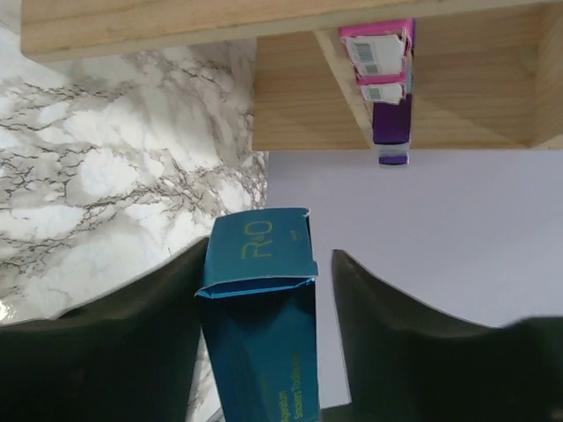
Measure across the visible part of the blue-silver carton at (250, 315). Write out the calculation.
Actual size ≈ 3.9 cm
Endpoints: (201, 315), (314, 315)
Size in pixels = 314 - 201 = 113 px
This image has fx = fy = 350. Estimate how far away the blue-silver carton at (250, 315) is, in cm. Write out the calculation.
Depth = focal length · actual size / size in pixels = 350 · 3.9 / 113 = 12.1 cm
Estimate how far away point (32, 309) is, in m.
0.249
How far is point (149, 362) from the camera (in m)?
0.082
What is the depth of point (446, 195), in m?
0.615
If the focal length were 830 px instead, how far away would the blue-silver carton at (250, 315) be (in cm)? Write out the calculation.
Depth = focal length · actual size / size in pixels = 830 · 3.9 / 113 = 28.6 cm
